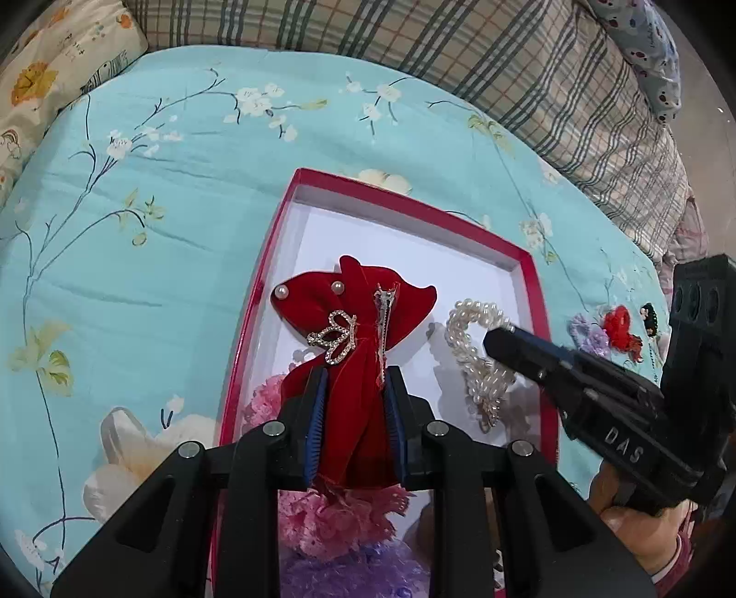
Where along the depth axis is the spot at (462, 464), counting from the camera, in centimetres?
Approx. 6.0 centimetres.

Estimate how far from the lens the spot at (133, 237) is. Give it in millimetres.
Approx. 138 millimetres.

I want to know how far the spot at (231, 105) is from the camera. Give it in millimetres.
Approx. 188 millimetres.

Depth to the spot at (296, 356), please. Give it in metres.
Approx. 0.146 metres.

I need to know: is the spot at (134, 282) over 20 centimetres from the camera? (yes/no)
No.

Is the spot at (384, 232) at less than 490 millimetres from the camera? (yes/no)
Yes.

